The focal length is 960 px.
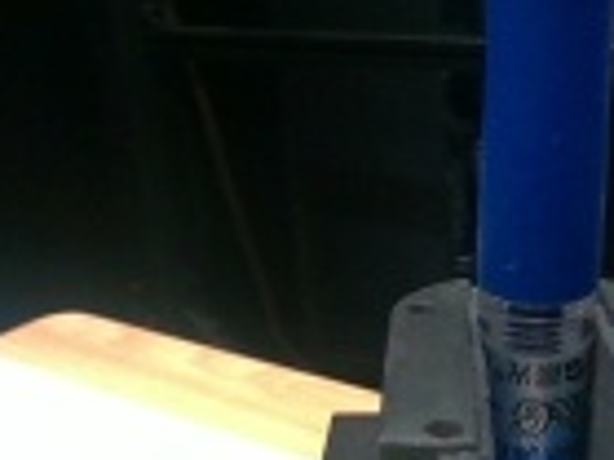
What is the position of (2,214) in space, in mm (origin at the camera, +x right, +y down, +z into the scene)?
(-395, -18, 1325)

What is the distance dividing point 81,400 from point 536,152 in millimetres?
470

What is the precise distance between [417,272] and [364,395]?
105.2cm

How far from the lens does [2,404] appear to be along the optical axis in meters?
0.527

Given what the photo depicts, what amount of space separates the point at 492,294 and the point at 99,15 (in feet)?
4.283

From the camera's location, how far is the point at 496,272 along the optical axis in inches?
3.69

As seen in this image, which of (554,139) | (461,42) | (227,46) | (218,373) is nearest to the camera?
(554,139)

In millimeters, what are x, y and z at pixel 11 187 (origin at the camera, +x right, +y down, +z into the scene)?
(-385, -53, 1332)

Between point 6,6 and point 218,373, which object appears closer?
point 218,373

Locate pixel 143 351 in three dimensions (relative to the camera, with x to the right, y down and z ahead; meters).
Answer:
(-0.100, 0.077, 0.616)

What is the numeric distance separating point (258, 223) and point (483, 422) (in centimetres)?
140.6

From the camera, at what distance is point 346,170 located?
1.493 m

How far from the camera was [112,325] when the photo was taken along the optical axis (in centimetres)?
66.2

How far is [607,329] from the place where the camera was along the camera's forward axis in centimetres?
9.2

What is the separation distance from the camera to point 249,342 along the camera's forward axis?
1515 mm

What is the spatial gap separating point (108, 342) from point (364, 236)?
92.5cm

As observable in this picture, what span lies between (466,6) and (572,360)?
182.7cm

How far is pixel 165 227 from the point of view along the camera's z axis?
1.405 meters

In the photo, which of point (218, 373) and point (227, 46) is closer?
point (218, 373)

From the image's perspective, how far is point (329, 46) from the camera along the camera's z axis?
1208 mm

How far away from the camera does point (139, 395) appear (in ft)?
1.826

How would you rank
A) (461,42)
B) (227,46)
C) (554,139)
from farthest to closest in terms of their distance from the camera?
(227,46) > (461,42) > (554,139)

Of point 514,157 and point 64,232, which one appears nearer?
point 514,157
